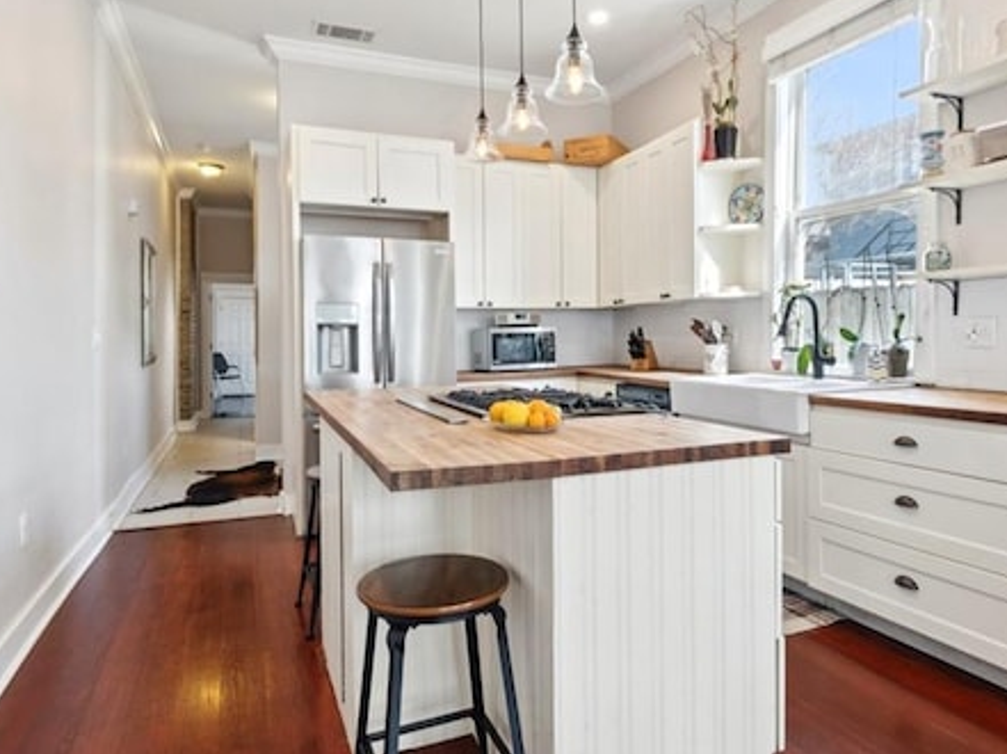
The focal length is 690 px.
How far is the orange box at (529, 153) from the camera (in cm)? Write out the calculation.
Endpoints: (498, 152), (554, 152)
Actual size ≈ 38.8 cm
Apparent size = 554 - 498 = 56 px
Distance = focal length · actual size / apparent size = 690 · 38.8 / 56 = 478.1 cm
